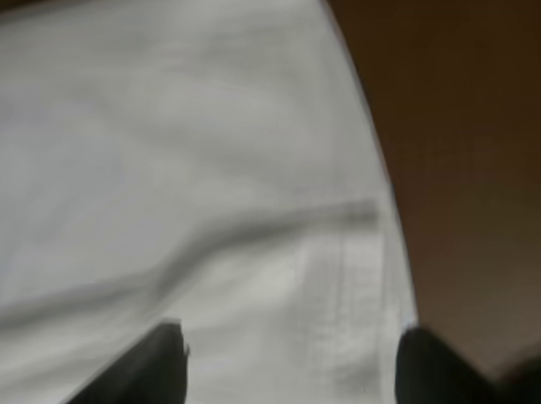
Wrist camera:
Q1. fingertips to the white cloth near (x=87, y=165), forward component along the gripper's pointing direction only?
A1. Moving straight along its axis, the tool tip reaches the level of the white cloth after 16.2 cm.

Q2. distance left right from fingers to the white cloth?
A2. The left-right offset of the white cloth with respect to the end effector is 10.4 cm left.

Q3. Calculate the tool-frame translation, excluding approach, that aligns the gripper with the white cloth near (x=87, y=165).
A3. The alignment correction needed for the white cloth near (x=87, y=165) in the tool frame is 10.4 cm left and 3.7 cm down.

